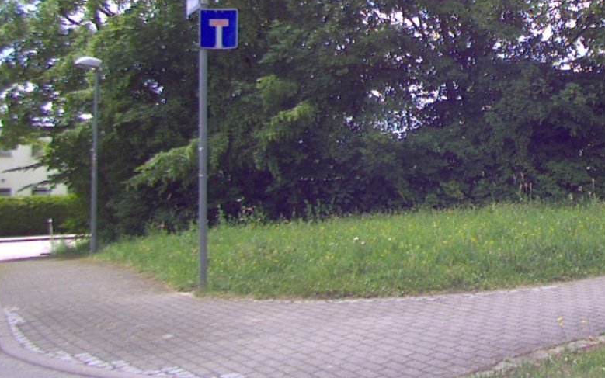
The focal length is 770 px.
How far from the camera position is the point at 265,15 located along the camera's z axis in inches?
713

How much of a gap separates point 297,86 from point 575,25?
9553mm

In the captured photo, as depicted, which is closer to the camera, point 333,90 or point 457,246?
point 457,246

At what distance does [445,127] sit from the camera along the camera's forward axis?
16.9m

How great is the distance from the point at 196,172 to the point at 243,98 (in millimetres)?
1769

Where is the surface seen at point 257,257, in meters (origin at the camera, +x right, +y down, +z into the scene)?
(-0.46, 0.72, 8.91)

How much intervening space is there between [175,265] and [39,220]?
3367 centimetres

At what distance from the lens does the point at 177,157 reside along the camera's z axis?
16264mm

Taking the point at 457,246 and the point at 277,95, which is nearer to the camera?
the point at 457,246

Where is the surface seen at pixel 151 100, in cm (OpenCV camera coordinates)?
(-363, -214, 2012)

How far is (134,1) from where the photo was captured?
17.9m

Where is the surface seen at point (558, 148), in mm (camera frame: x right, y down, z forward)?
(5773, -843, 16754)

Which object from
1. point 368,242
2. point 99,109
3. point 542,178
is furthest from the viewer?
point 99,109

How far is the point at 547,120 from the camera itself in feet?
59.2

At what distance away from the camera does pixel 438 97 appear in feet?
59.3

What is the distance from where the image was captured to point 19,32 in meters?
19.6

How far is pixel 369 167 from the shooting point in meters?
16.2

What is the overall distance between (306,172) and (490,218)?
6915mm

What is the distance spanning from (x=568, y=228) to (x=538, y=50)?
34.9 feet

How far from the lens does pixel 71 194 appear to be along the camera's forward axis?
87.5ft

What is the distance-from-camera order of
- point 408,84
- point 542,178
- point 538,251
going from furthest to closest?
point 408,84 > point 542,178 > point 538,251

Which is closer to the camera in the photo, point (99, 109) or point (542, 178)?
point (542, 178)

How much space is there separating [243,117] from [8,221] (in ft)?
91.8
